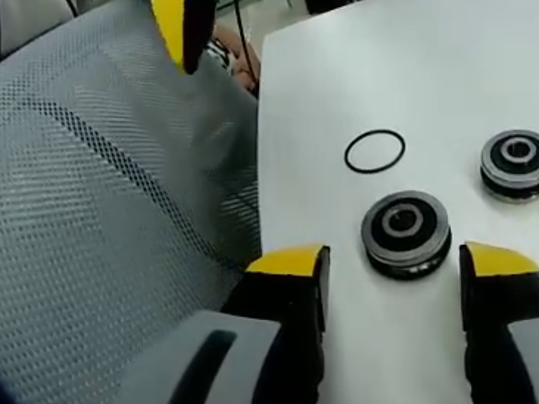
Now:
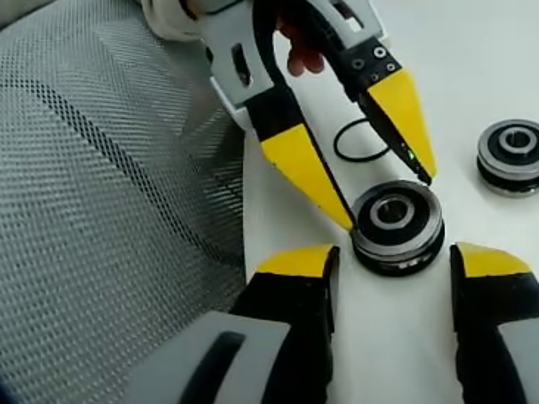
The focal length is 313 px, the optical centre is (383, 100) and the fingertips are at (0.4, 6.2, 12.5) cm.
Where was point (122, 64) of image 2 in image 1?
[134, 81]
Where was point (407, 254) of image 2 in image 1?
[417, 259]
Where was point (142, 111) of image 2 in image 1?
[154, 126]
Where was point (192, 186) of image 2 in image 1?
[204, 197]
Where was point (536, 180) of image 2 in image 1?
[537, 187]
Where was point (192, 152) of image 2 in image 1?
[203, 164]
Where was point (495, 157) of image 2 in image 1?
[498, 166]
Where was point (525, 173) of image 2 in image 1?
[526, 181]
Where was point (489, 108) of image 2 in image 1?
[491, 117]
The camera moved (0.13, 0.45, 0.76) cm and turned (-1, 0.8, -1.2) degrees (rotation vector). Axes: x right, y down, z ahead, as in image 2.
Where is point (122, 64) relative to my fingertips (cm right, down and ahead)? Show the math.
Same point in image 1: (134, 81)
Lens distortion: too large to triangulate
Estimated depth: about 17.2 cm
Right of the camera: about -19.5 cm
Down from the camera: about -2.7 cm
From the fingertips = (right, down, depth) - fingertips = (-19.5, -2.7, 17.2) - (0.4, 6.2, 12.5) = (-19.9, -8.9, 4.7) cm
Would the fingertips close on that exact spot? no
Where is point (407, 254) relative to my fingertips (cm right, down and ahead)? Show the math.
Same point in image 1: (417, 259)
Lens distortion: too large to triangulate
Estimated depth: about 11.4 cm
Right of the camera: about 1.0 cm
Down from the camera: about 6.2 cm
From the fingertips = (right, down, depth) - fingertips = (1.0, 6.2, 11.4) - (0.4, 6.2, 12.5) = (0.6, 0.0, -1.1) cm
Would the fingertips close on that exact spot? yes
